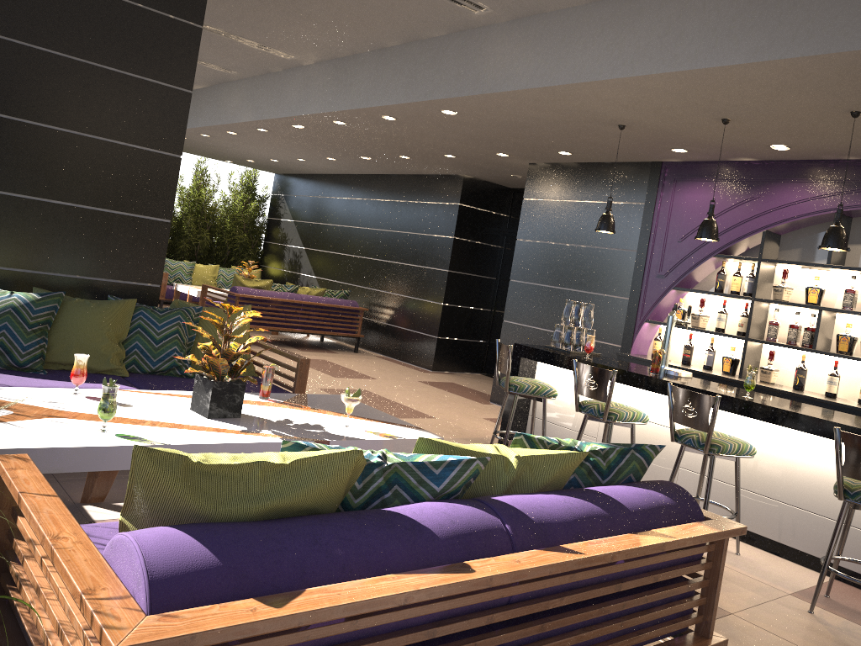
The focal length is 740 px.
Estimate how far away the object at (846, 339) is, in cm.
577.8
